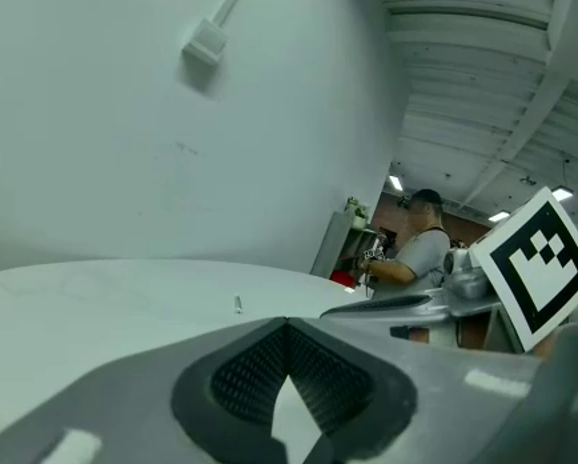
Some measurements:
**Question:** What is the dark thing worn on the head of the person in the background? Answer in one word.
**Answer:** Cap

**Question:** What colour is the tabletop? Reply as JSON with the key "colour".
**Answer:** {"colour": "white"}

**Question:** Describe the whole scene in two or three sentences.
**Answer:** The view looks past a dark gripper across a pale, mostly bare tabletop with one tiny object lying on it, next to a plain wall. On the right, a person stands near some shelving with a plant on it, and a black and white square marker is in the foreground. The ceiling above is ribbed, with bright lights.

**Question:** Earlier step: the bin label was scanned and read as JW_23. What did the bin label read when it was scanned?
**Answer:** The bin label read JW_23.

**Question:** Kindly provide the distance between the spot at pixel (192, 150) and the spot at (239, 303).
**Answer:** 41.2cm

